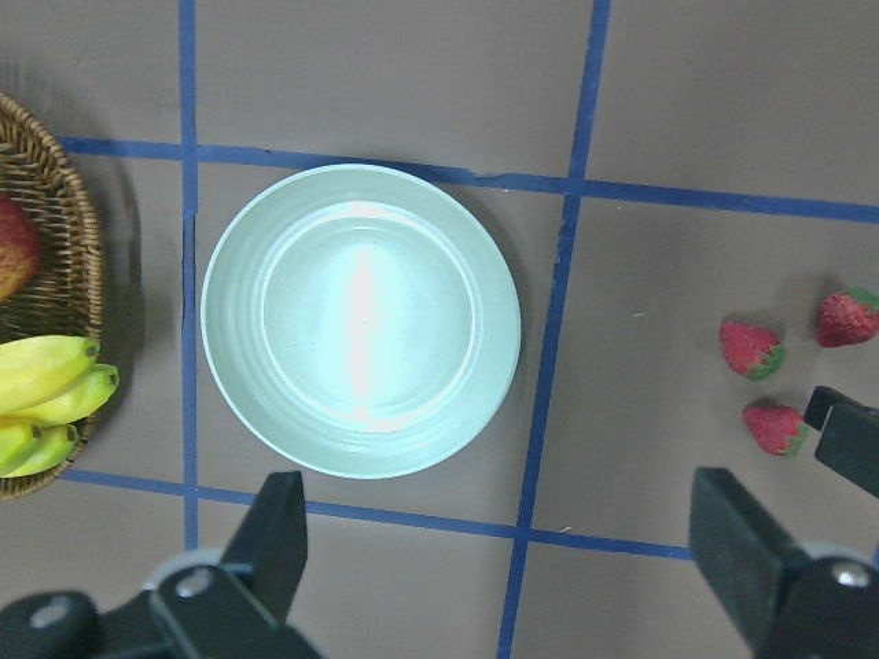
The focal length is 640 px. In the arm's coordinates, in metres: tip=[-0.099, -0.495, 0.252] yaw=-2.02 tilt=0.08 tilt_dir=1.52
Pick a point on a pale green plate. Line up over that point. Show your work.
Pale green plate: pixel (361, 321)
Spot straight below the gripper: (507, 300)
Error right in the picture ≈ -0.093 m
Error up in the picture ≈ -0.017 m
Picture right, in the arm's axes = (cos(yaw), sin(yaw)) = (cos(-2.02), sin(-2.02)) = (-0.434, -0.901)
Picture up, in the arm's axes = (-sin(yaw), cos(yaw)) = (0.901, -0.434)
Move = error right * picture right + error up * picture up = -0.093 * (-0.434, -0.901) + (-0.017) * (0.901, -0.434) = (0.025, 0.091) m
Target = tip + move = (-0.099, -0.495) + (0.025, 0.091) = (-0.074, -0.404) m
Distance to move = sqrt(0.025^2 + 0.091^2) = 0.094 m
Lined up before moving (within 0.02 m)? 0.094 >= 0.02, so no
